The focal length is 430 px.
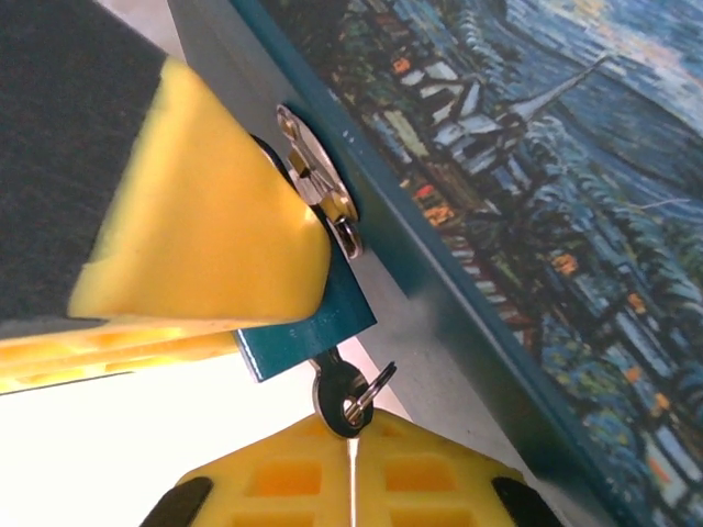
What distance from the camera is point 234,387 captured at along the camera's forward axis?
0.521ft

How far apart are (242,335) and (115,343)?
0.021 m

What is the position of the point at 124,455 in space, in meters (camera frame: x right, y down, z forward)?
(-0.084, 0.069, 0.158)

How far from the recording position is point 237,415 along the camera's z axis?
0.157m

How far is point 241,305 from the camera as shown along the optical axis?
0.057 metres

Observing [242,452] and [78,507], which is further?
[78,507]

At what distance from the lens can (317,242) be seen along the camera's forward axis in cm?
7.1

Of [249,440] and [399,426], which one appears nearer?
[399,426]

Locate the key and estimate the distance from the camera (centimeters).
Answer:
(343,392), 7.5 centimeters

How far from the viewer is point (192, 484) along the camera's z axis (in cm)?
6.3

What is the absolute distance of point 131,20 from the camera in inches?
7.70

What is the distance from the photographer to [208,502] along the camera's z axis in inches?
2.32

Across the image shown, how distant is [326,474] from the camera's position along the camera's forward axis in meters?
0.066

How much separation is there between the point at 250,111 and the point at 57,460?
0.493 ft

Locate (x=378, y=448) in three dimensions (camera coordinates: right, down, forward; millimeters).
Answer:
(5, 30, 73)

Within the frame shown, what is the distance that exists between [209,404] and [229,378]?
12 mm

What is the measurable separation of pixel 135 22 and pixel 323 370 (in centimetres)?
20.1

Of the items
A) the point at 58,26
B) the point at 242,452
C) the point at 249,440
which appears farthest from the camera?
the point at 249,440
